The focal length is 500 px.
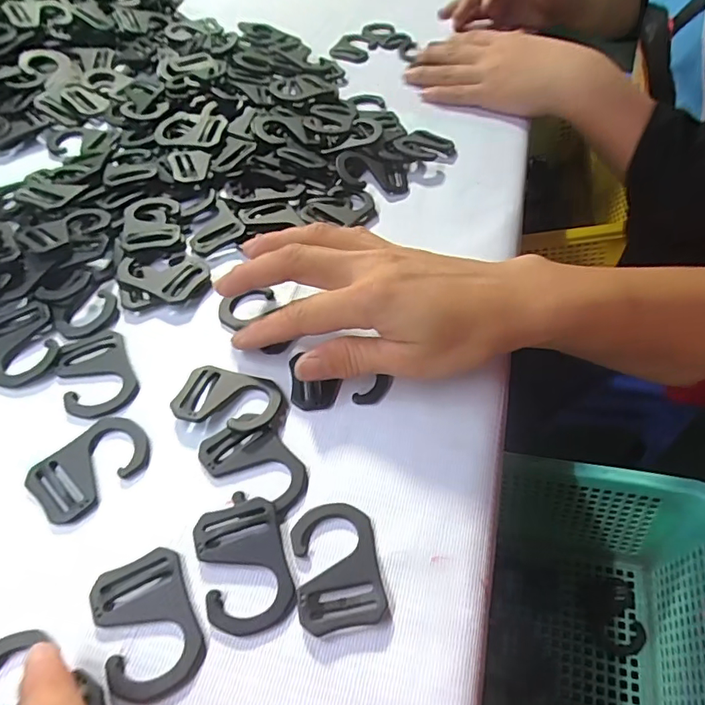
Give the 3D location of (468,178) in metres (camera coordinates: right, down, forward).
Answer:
(0.085, -0.127, 0.368)

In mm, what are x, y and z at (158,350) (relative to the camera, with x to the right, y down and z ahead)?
(-103, -1, 272)

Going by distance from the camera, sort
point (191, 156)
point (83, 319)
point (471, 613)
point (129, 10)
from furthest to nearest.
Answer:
point (129, 10) → point (191, 156) → point (83, 319) → point (471, 613)

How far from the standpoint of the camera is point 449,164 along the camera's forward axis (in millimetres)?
376

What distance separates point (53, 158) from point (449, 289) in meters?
0.316

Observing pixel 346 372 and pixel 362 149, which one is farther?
pixel 362 149

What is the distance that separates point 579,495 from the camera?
0.367m

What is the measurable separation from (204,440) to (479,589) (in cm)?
13.9

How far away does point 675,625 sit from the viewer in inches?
13.25

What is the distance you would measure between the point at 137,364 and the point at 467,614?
19.7 cm

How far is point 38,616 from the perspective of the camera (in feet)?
0.648

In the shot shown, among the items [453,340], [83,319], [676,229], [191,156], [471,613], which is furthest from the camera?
[676,229]

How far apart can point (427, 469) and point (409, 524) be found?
28mm

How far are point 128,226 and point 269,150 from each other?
0.109 m

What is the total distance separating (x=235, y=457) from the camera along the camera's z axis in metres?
0.234

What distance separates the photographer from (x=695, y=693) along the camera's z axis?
0.297 m

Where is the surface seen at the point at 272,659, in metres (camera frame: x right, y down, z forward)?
(-0.030, 0.115, 0.189)

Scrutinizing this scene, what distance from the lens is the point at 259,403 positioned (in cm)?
25.4

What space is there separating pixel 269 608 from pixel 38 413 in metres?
0.148

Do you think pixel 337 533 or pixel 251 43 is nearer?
pixel 337 533

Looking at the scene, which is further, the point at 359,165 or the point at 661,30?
the point at 661,30

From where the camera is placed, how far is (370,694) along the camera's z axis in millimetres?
183

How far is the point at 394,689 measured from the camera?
184 mm
